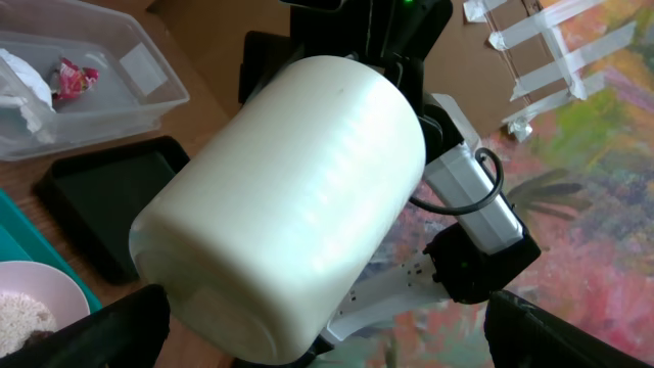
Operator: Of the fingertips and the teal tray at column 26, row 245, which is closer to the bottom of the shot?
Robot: The fingertips are closer to the bottom edge than the teal tray at column 26, row 245.
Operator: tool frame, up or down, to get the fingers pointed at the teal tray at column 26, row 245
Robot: In the tool frame, the vertical direction toward the teal tray at column 26, row 245 is down.
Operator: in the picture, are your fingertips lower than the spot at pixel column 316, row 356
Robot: No.
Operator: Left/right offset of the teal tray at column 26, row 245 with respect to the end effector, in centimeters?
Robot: The side-to-side move that centers the gripper on the teal tray at column 26, row 245 is 33.7 cm to the left.
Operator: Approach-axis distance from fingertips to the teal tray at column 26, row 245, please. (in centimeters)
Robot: The teal tray at column 26, row 245 lies ahead of the gripper tips, along the gripper axis, by 22.8 cm.
